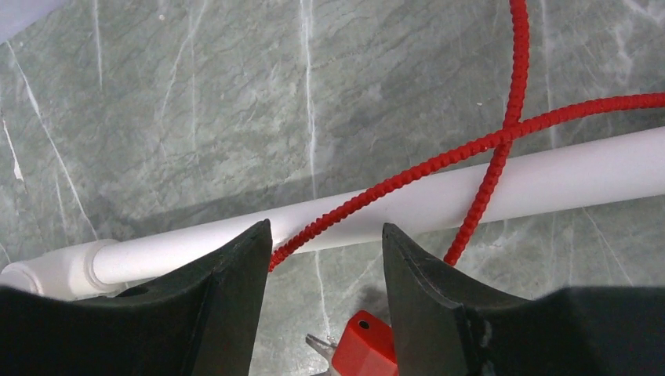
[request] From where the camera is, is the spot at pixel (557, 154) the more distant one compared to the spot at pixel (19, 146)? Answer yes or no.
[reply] no
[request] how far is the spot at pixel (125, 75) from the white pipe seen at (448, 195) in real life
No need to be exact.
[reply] Approximately 0.21 m.
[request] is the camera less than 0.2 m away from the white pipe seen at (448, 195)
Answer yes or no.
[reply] yes
